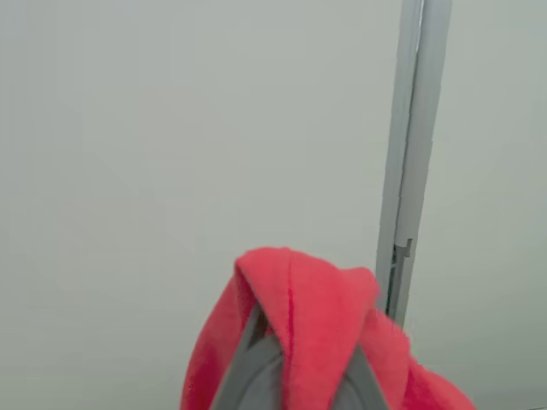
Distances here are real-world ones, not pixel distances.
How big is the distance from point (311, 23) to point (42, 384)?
2.137ft

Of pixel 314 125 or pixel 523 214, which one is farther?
pixel 523 214

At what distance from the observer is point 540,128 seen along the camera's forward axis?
0.697 meters

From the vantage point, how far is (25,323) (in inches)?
24.19

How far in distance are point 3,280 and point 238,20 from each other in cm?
46.5

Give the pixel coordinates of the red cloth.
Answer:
[315, 311]

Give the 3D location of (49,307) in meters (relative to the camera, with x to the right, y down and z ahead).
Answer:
(-0.316, 0.145, 0.616)

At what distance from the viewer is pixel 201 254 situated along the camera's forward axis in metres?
0.641

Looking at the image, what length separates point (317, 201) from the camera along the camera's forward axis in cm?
65.8

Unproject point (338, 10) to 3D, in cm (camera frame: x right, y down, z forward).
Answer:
(8.8, -25.9, 59.2)

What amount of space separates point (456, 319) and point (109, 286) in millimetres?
614

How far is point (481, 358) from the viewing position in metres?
0.820

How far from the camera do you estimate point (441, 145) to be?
0.674 metres

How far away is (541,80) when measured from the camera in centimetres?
67.3

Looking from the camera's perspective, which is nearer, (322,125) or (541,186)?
(322,125)

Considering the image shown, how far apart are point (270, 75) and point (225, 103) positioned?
2.82 inches

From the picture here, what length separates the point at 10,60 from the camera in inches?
20.92

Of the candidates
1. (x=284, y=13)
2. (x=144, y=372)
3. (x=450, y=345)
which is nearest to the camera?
(x=284, y=13)
